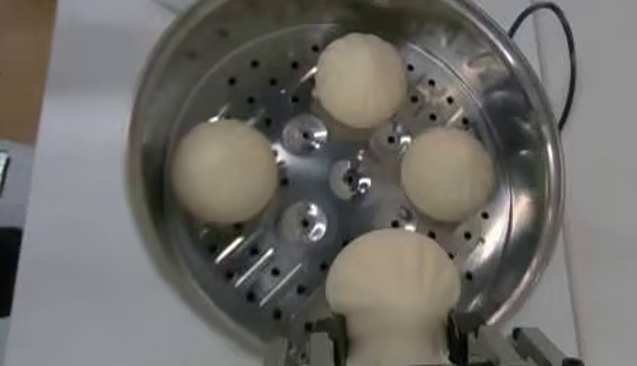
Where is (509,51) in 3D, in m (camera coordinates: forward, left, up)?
(0.351, -0.147, 0.102)

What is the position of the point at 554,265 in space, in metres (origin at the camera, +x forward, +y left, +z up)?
(0.533, -0.289, -0.100)

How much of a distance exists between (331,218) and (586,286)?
367mm

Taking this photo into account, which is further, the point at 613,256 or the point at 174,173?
the point at 613,256

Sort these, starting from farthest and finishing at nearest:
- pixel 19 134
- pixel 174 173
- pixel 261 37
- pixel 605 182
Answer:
pixel 19 134 → pixel 605 182 → pixel 261 37 → pixel 174 173

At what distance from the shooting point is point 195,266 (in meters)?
0.339

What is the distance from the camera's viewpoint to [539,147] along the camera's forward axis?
339mm

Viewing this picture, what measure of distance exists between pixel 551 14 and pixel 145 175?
57.4 centimetres

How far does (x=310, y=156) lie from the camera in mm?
383

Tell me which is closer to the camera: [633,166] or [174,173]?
[174,173]

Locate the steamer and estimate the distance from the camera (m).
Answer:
[175, 79], 0.341 m

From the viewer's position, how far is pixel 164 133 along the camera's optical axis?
344 millimetres

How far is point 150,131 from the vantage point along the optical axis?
31.9 cm

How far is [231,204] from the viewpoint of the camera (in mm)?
334

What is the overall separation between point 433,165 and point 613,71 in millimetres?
445

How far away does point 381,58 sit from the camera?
353mm

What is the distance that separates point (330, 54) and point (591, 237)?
1.368 feet

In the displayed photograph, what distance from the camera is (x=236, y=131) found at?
337mm
